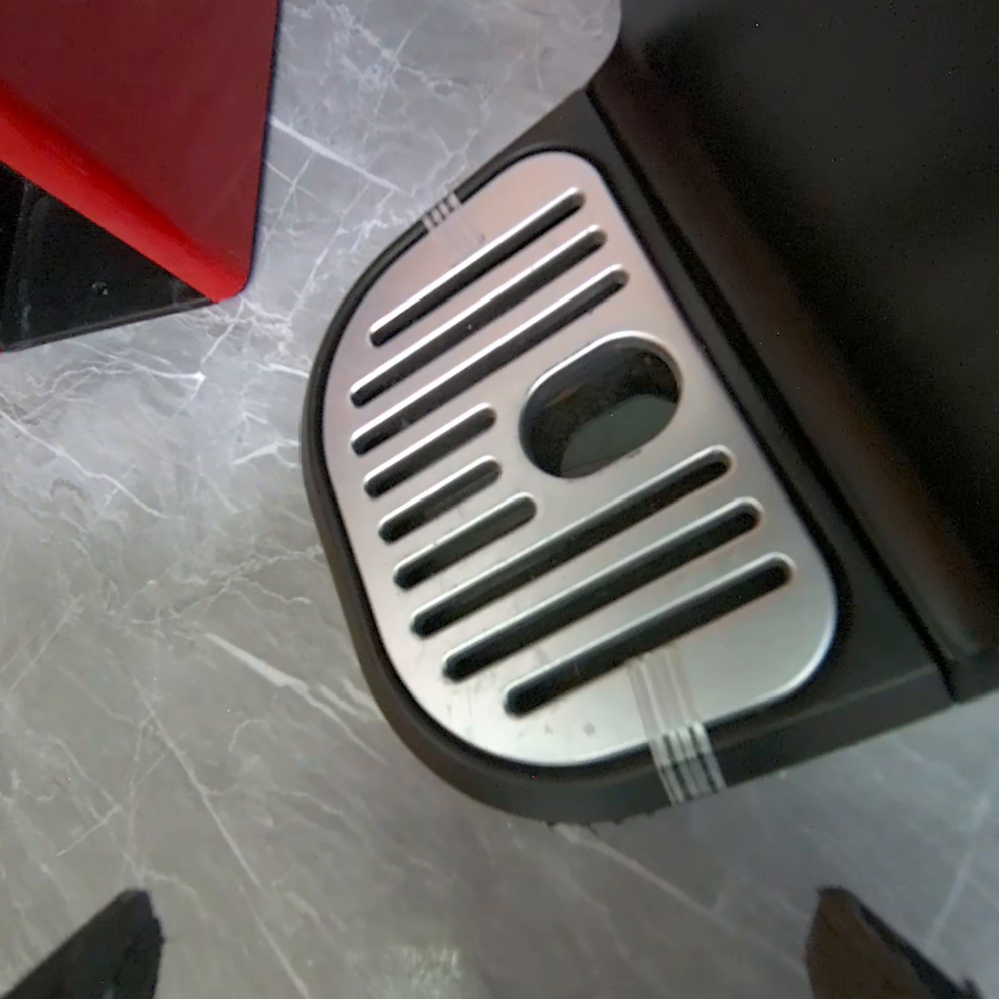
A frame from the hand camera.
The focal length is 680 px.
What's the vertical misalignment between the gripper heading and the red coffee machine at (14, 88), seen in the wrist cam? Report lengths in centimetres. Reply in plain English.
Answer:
10.3 centimeters up in the tool frame.
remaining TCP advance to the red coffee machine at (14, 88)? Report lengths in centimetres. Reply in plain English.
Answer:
About 9.0 centimeters.
